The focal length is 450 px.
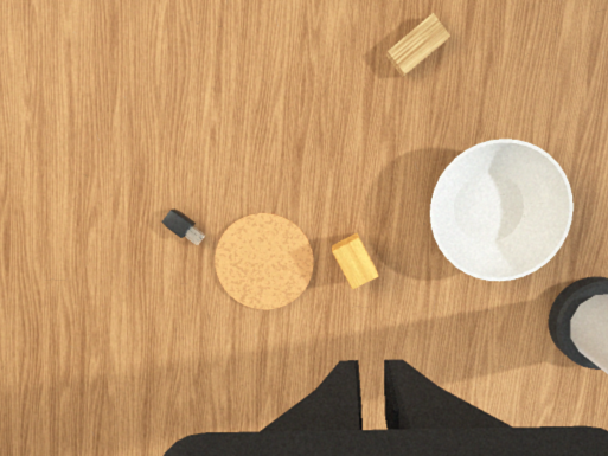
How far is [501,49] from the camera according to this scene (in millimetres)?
408

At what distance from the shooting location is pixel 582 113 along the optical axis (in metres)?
0.410

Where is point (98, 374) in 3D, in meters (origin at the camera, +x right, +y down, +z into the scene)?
(-0.208, 0.150, 0.482)

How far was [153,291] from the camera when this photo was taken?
465mm

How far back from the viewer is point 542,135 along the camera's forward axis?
16.36 inches

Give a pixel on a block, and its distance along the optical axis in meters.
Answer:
(354, 261), 0.414 meters

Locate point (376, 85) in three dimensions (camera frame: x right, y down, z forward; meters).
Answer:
(0.068, -0.133, 0.421)

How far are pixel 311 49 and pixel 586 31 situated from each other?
254 mm

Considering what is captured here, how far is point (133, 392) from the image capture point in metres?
0.483

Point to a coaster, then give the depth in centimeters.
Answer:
(264, 261), 44.8 centimeters

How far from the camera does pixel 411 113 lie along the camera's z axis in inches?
16.61

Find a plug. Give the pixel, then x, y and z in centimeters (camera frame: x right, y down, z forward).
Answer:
(183,226), at (-11.3, -0.1, 43.9)

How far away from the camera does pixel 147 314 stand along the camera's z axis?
1.539ft

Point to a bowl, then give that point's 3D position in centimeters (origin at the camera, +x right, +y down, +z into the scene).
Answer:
(501, 210), at (19.1, -1.7, 42.4)

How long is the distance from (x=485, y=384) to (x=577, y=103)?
291mm

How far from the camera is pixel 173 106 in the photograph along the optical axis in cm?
43.7
